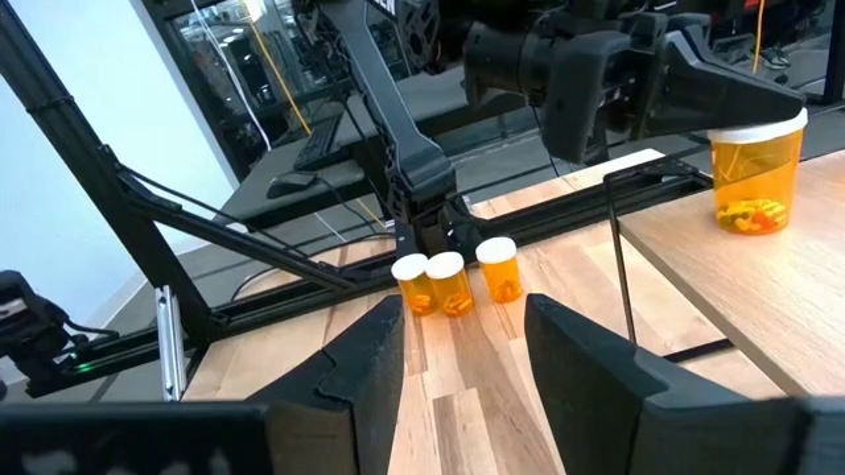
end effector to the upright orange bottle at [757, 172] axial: 15.0 cm
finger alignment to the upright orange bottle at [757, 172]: right: 18.1 cm and up: 0.4 cm
